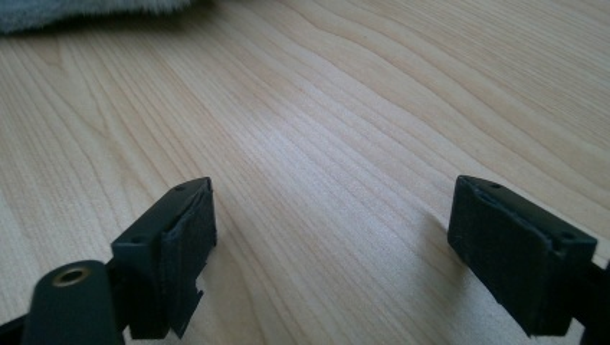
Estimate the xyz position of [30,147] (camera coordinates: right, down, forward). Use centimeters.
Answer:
(-10.5, -1.0, 11.9)

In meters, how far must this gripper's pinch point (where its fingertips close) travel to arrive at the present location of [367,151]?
0.023

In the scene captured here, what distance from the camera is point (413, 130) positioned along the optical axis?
124 mm

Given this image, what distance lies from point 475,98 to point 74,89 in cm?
17.2

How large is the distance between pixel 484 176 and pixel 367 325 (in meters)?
0.069

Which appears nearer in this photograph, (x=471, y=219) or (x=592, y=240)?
(x=592, y=240)

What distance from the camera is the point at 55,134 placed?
0.401ft

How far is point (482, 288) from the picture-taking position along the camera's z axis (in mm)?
95

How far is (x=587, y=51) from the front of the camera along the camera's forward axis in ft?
0.480

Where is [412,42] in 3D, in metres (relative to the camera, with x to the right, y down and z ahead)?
(0.052, -0.063, 0.149)

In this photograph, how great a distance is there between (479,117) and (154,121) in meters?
0.132

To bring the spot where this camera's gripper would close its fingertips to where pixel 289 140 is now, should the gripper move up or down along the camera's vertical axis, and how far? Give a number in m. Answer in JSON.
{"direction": "up", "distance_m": 0.021}

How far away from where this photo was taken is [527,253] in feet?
0.208

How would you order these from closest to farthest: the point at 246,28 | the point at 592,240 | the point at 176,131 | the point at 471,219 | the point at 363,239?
the point at 592,240 → the point at 471,219 → the point at 363,239 → the point at 176,131 → the point at 246,28

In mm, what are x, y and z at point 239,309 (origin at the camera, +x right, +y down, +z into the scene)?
(-19, 41, 92)

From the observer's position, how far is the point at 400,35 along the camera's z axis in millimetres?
151

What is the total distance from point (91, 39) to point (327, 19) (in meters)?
0.116

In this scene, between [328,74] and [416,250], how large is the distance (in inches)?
3.26

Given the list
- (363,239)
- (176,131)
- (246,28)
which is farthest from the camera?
(246,28)

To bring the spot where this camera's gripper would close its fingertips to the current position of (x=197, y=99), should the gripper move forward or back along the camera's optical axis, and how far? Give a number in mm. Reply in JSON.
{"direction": "forward", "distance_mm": 19}

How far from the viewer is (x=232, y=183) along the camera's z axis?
0.112m

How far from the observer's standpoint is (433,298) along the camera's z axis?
94 mm

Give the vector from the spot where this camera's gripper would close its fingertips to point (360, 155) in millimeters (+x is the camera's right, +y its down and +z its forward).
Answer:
(12, -15, 6)

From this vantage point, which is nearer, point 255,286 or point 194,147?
point 255,286

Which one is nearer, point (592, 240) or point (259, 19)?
point (592, 240)

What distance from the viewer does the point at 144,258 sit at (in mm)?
58
